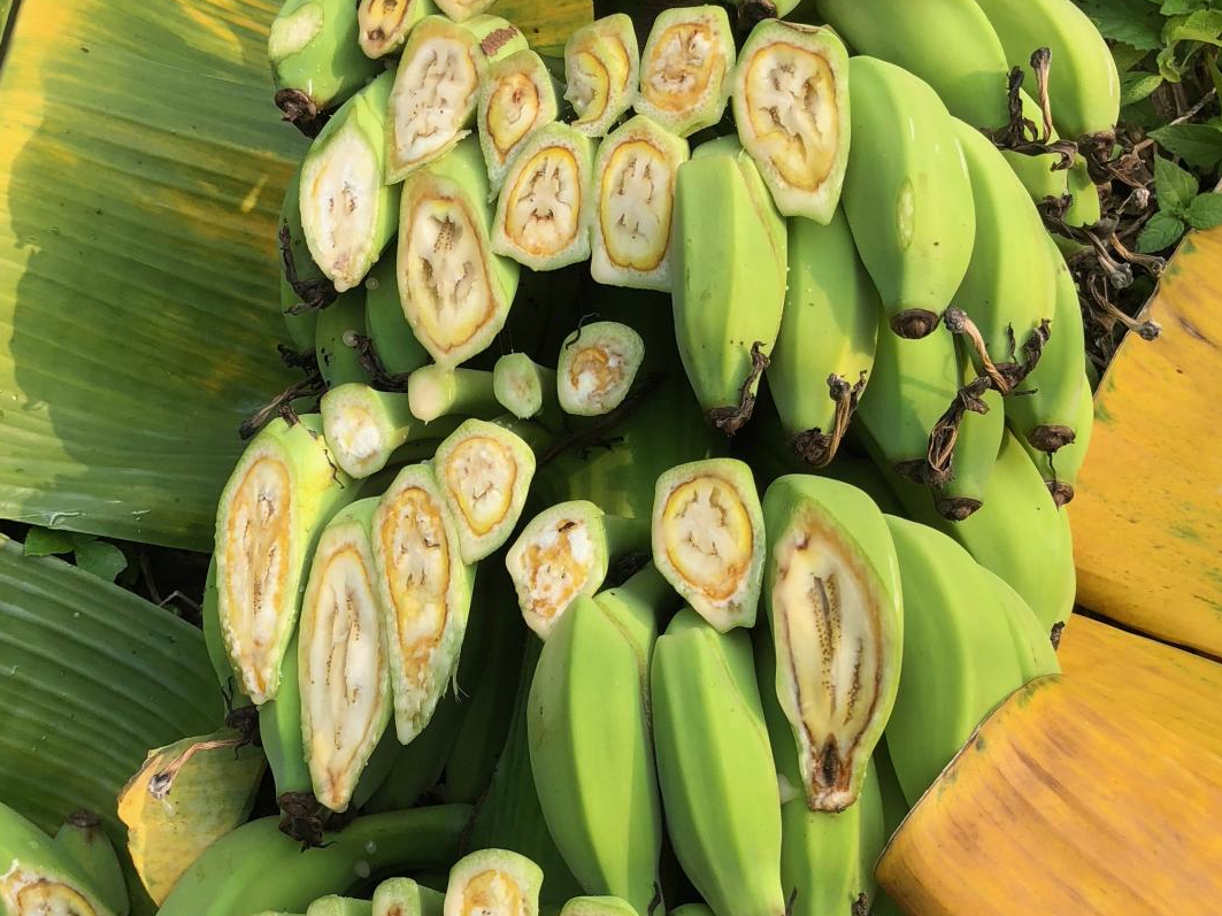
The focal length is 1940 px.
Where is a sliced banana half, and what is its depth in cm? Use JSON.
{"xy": [794, 114], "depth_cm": 55.7}
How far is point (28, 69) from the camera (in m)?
0.760
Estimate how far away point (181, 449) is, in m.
0.755
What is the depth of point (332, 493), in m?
0.583
